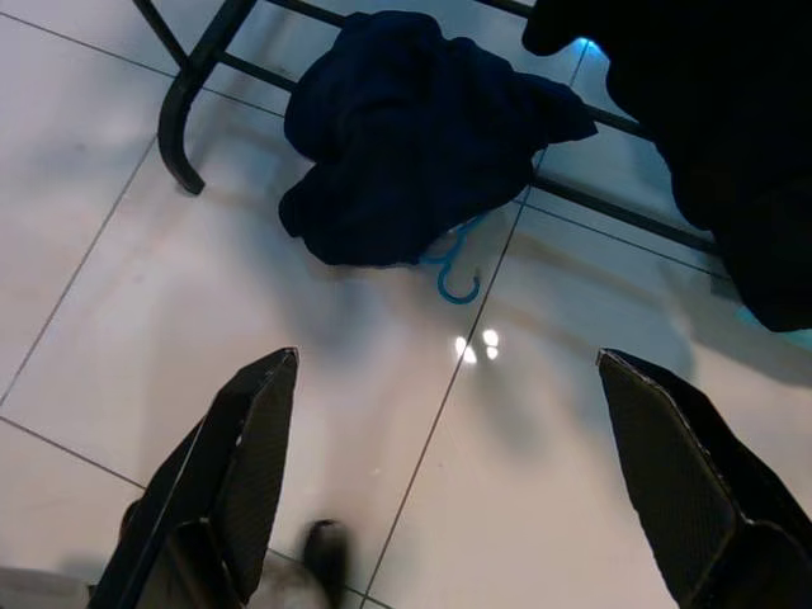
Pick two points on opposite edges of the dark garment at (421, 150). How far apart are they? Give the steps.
True size ≈ 28.8 cm
Endpoints: (335, 43), (473, 215)
Size in the image = √((473 - 335)² + (215 - 43)²) = 221 px
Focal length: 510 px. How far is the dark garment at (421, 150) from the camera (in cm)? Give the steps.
Depth = focal length × true size / size in the image = 510 × 28.8 / 221 = 66.5 cm
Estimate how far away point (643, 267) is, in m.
0.725
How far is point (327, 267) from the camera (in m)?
0.743
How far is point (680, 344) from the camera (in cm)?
69.2
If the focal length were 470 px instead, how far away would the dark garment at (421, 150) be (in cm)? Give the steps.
Depth = focal length × true size / size in the image = 470 × 28.8 / 221 = 61.2 cm
